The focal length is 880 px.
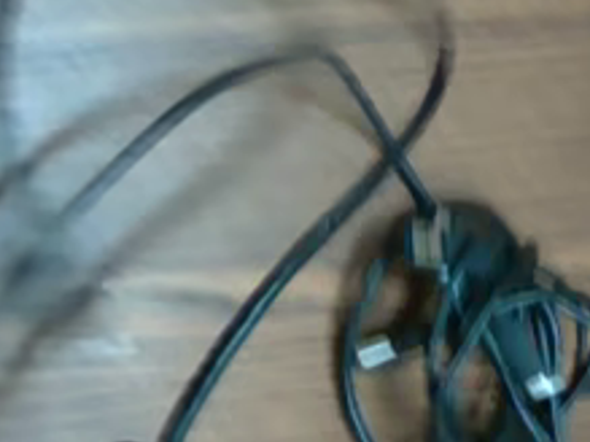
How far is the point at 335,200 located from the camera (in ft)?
0.976

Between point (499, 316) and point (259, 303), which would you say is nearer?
point (259, 303)

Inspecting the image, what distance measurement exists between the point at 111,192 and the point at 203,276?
3.8 centimetres

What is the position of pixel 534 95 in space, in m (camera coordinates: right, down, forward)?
(0.097, -0.050, 0.342)

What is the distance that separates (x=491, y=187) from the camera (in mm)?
332

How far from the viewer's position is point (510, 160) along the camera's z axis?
0.336 m

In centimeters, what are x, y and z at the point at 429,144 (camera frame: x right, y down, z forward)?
(5.0, -2.8, 31.7)

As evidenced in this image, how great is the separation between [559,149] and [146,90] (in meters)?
0.173

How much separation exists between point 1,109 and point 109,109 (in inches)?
1.15

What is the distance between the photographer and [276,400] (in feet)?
0.943

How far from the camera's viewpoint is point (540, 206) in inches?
13.54

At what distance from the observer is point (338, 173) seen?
298 mm

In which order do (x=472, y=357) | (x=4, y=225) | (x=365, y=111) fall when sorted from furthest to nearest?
(x=472, y=357) → (x=365, y=111) → (x=4, y=225)

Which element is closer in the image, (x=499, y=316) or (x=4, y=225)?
(x=4, y=225)

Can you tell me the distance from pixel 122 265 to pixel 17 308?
0.031 meters

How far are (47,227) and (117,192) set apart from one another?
22 millimetres

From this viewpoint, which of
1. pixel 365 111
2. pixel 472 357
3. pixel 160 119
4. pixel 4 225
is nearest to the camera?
pixel 4 225

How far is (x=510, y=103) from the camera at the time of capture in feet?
1.103

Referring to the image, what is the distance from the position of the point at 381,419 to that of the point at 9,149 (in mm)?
151

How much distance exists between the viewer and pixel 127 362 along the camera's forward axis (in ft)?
0.865

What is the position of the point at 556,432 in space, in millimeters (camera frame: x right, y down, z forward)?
(103, 84, 338)

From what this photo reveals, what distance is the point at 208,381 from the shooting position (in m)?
0.271

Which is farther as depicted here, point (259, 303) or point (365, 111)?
point (365, 111)
